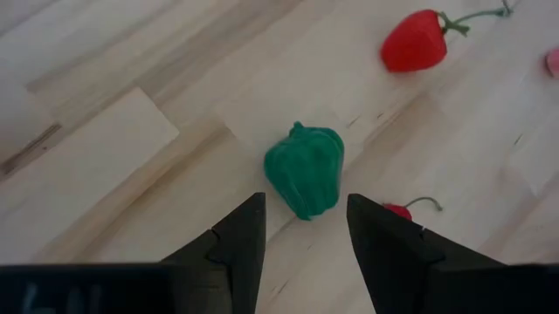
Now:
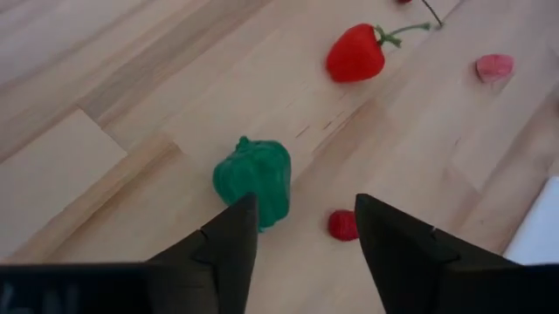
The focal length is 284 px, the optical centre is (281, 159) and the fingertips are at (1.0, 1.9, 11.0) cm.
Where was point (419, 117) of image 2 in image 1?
[477, 112]
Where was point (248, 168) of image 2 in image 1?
[303, 155]
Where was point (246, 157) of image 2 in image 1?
[301, 143]
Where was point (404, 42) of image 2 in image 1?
[471, 30]
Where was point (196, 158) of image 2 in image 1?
[247, 141]
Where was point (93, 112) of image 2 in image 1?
[149, 90]
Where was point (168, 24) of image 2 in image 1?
[222, 7]
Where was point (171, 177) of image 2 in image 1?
[222, 159]
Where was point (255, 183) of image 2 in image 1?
[309, 170]
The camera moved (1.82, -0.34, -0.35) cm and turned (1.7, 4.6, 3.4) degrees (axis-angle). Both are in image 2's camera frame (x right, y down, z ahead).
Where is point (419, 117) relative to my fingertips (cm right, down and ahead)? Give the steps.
In image 1: (477, 112)
Lens distortion: small
Without the rotation = (477, 112) rotated by (-1.7, -4.6, -3.4) degrees = (442, 112)
Disparity in x = 442 - 419 = 23 px
Pixels from centre = 442 - 281 = 161 px
Depth = (focal length * move right - pixels from centre * move ahead) / disparity = (284 * 1.82 - 161 * (-0.35)) / 23 = (516.88 - (-56.35)) / 23 = 573.23 / 23 = 24.9 cm
Right of the camera = (x - centre x) * depth / focal length = (419 - 281) * 24.9 / 284 = 12.1 cm
Down from the camera = (y - centre y) * depth / focal length = (117 - 159) * 24.9 / 284 = -3.7 cm
Offset = (right, down, depth) - fingertips = (12.1, -3.7, 24.9) - (1.0, 1.9, 11.0) = (11.1, -5.6, 13.9) cm
Would closing now pinch that exact spot? no
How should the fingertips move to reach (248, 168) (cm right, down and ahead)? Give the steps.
In image 1: (303, 155)
Lens distortion: small
Without the rotation = (303, 155) rotated by (-1.7, -4.6, -3.4) degrees = (280, 163)
Disparity in x = 280 - 248 = 32 px
Pixels from centre = 280 - 281 = -1 px
Depth = (focal length * move right - pixels from centre * move ahead) / disparity = (284 * 1.82 - (-1) * (-0.35)) / 32 = (516.88 - 0.35) / 32 = 516.53 / 32 = 16.1 cm
Right of the camera = (x - centre x) * depth / focal length = (248 - 281) * 16.1 / 284 = -1.9 cm
Down from the camera = (y - centre y) * depth / focal length = (168 - 159) * 16.1 / 284 = 0.5 cm
Offset = (right, down, depth) - fingertips = (-1.9, 0.5, 16.1) - (1.0, 1.9, 11.0) = (-2.9, -1.4, 5.1) cm
Would closing now pinch that exact spot? no
